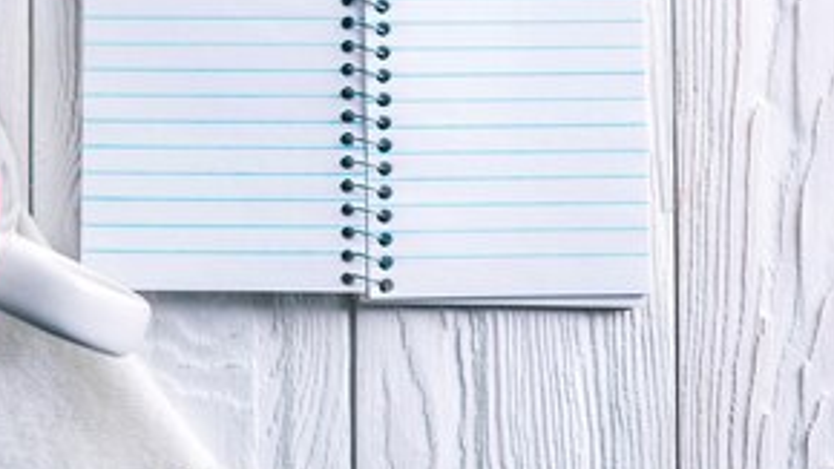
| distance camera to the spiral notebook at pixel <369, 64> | 676 mm |
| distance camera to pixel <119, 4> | 675 mm |
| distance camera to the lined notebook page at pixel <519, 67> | 676 mm |
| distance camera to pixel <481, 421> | 678 mm |
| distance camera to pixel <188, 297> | 675 mm |
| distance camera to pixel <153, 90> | 674 mm |
